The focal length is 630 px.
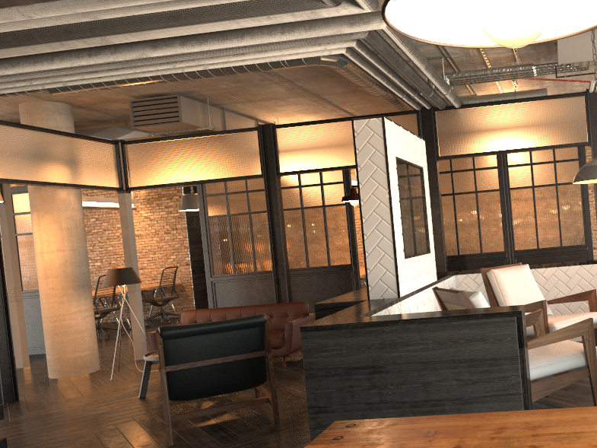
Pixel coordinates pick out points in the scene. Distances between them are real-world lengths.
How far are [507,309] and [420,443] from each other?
6.23 feet

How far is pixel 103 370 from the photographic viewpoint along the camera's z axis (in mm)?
8354

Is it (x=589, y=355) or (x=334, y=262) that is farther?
(x=334, y=262)

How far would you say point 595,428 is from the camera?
127 cm

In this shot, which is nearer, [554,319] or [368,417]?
[368,417]

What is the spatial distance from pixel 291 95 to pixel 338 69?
255cm

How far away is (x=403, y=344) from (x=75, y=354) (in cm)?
582

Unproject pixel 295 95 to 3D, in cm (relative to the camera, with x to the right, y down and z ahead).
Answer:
(-1, -158, 826)

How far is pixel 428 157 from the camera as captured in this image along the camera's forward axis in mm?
7423

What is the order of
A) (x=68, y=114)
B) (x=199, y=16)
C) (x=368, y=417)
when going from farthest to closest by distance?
(x=68, y=114) → (x=199, y=16) → (x=368, y=417)

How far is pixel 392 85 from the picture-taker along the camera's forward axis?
6.30 meters

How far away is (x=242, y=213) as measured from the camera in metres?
9.52

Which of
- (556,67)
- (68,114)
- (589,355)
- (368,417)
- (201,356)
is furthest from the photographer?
(68,114)

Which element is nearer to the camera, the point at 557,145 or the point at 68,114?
the point at 557,145

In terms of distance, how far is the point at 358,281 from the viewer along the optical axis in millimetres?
8850

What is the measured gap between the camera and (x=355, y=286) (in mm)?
8871

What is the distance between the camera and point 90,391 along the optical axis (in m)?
7.11

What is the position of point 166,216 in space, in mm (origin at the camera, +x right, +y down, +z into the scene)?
(-2537, -138, 14379)

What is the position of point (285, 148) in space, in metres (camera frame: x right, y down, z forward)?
(-0.13, -0.91, 8.13)

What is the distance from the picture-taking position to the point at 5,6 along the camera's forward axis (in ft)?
17.5

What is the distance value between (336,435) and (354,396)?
1.87 meters

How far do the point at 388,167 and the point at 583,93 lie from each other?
138 inches

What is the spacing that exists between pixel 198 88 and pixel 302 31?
3373 mm
